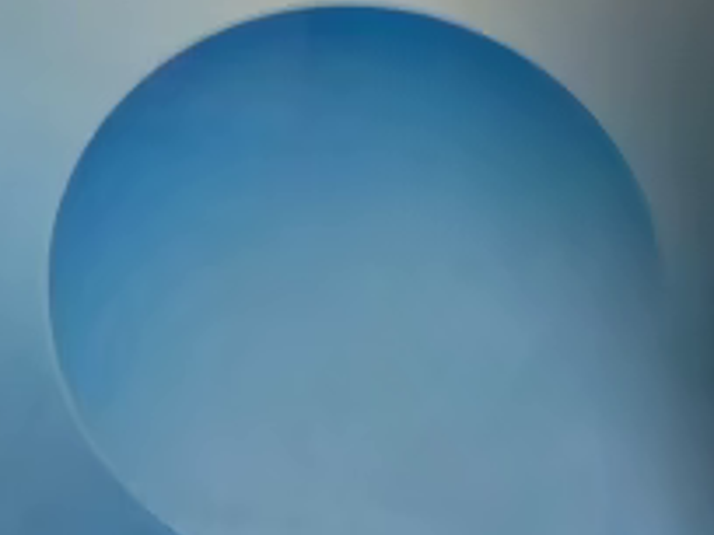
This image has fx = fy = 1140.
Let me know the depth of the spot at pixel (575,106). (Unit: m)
0.08 m
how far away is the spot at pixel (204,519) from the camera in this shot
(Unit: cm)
9 cm
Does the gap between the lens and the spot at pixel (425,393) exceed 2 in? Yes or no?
yes
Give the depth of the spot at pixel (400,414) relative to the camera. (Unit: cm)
9 cm
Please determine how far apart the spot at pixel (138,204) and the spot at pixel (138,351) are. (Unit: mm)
11 mm
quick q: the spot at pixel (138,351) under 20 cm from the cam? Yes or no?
yes
